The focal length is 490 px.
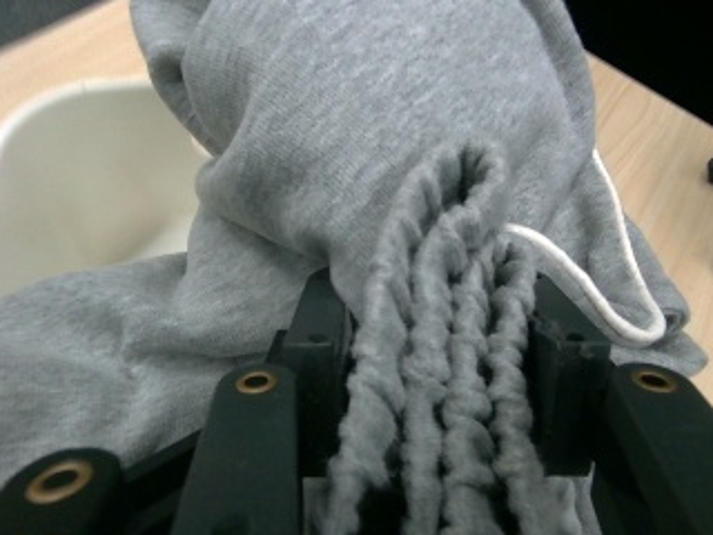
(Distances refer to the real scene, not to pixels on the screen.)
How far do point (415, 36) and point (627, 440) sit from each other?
0.249 ft

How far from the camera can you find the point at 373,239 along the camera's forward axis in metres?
0.09

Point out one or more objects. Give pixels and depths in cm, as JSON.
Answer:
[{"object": "white drawstring", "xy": [591, 297], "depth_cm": 9.8}, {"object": "sweatshirt", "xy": [446, 335], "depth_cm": 7.9}, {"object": "tub", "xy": [59, 179], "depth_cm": 20.7}]

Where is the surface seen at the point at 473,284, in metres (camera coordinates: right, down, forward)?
(0.021, 0.003, 0.084)

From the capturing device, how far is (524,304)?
0.08m

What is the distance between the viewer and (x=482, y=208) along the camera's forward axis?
84mm

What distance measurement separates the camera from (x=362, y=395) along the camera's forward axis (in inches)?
2.88

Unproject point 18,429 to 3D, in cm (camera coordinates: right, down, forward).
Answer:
(-6.7, 3.2, 10.0)

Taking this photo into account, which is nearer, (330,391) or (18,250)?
(330,391)

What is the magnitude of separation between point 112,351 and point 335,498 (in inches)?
2.88

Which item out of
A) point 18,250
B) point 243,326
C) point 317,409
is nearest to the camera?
point 317,409

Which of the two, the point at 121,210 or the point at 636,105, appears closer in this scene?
the point at 121,210

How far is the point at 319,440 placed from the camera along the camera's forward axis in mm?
76

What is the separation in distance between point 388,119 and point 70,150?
172mm

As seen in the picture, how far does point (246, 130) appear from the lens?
9.1 cm

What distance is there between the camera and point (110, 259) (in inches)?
10.20

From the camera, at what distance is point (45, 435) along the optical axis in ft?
0.33

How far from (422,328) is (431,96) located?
0.04 metres
